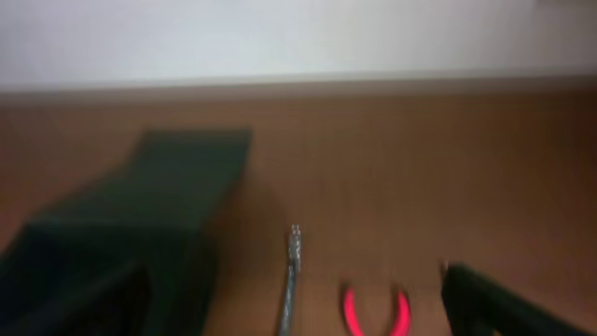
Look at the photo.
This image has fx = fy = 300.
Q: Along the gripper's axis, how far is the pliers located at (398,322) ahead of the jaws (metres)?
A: 0.132 m
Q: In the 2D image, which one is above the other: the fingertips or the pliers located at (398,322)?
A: The fingertips
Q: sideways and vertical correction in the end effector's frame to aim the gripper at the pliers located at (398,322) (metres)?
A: Right 0.099 m / down 0.187 m
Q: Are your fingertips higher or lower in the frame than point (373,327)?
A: Higher
